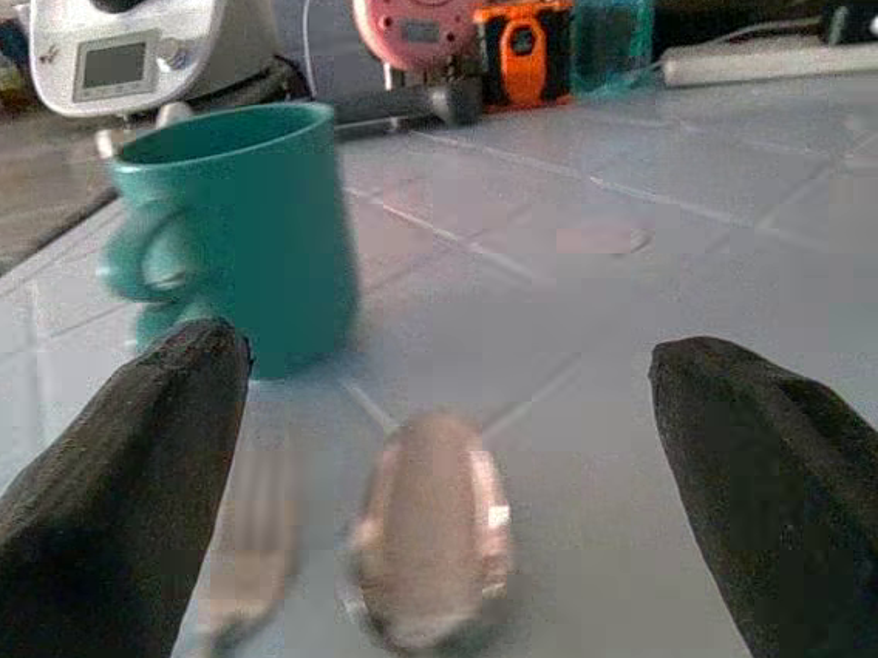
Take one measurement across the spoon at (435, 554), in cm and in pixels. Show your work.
True size ≈ 4.4 cm
Opposite edges: (350, 535), (510, 572)
Size in the image = √((510 − 350)² + (572 − 535)²) = 164 px
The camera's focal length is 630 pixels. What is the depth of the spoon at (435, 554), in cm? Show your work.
Distance from the camera = focal length × true size / size in the image = 630 × 4.4 / 164 = 16.9 cm
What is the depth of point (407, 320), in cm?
27.4
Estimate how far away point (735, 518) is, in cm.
7.9
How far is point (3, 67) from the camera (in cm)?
102.4
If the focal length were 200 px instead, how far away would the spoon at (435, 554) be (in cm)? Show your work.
Distance from the camera = focal length × true size / size in the image = 200 × 4.4 / 164 = 5.4 cm
